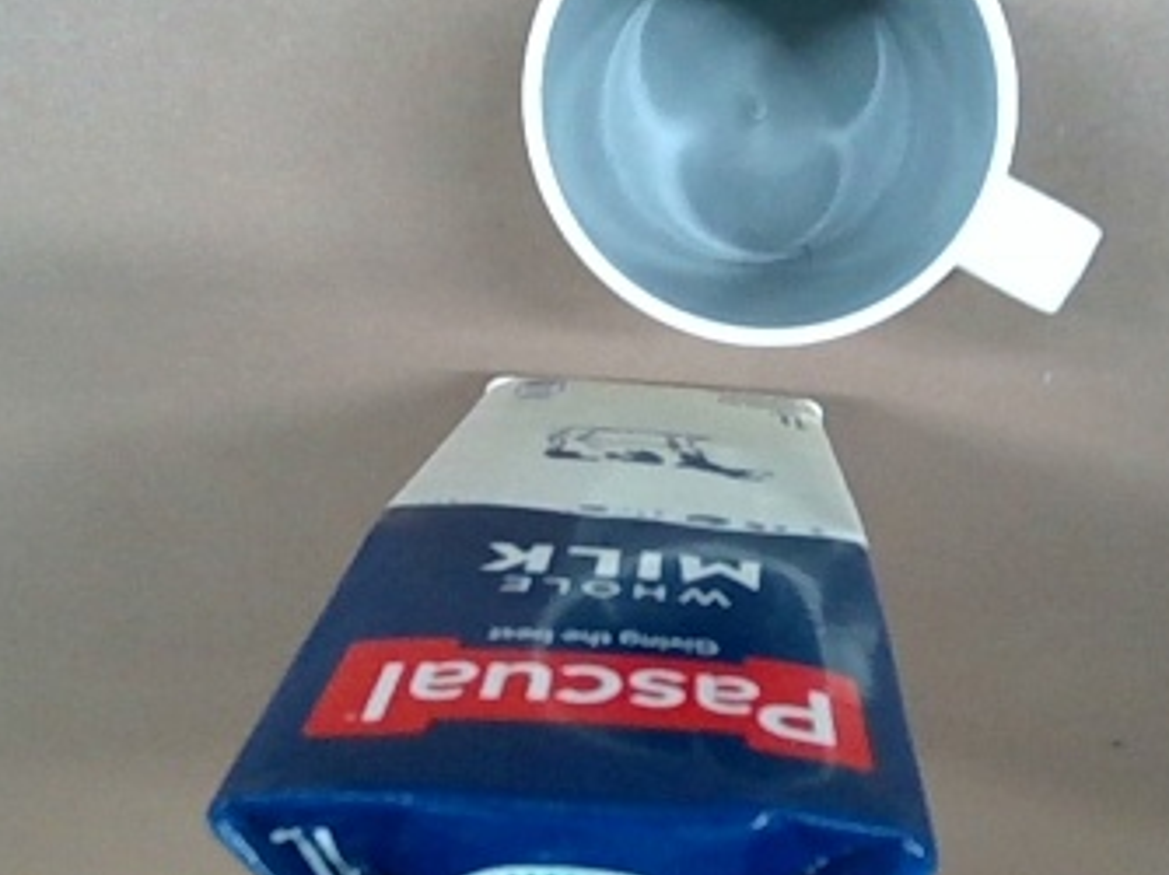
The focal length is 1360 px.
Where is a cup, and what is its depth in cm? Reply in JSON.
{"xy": [768, 71], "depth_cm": 31.4}
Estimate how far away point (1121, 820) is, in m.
0.354
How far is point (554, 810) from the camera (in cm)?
12.7
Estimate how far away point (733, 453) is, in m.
0.256
